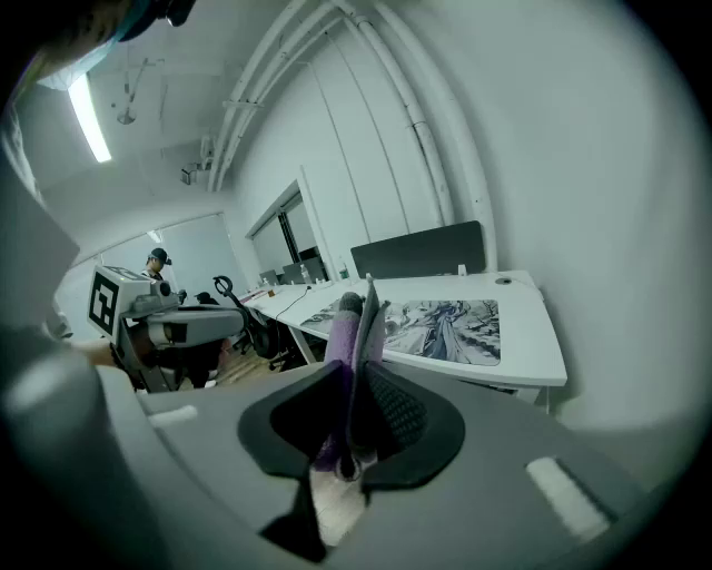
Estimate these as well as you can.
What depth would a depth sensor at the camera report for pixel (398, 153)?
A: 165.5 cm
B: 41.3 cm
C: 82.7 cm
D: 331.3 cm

C

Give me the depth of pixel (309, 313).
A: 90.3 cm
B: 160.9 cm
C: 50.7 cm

A

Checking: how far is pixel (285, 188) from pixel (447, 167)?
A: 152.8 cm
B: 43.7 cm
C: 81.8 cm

A

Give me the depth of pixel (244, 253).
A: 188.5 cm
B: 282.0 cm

B

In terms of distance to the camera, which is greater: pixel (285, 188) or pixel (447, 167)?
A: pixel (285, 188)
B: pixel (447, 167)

A

